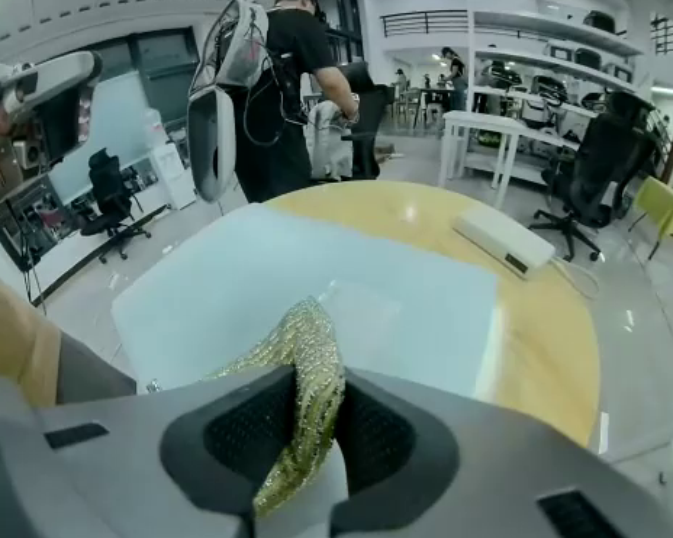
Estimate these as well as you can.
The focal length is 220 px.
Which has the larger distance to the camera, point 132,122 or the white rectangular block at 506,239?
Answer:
Point 132,122 sits farther back.
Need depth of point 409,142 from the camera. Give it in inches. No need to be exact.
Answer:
Close to 124 inches.
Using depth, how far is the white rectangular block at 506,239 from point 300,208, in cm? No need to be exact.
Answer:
approx 37 centimeters
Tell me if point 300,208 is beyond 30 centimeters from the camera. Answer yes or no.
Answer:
Yes
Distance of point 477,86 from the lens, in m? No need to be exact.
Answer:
It's about 1.75 meters away.
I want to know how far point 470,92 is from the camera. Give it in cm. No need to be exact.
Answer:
175 centimeters from the camera.
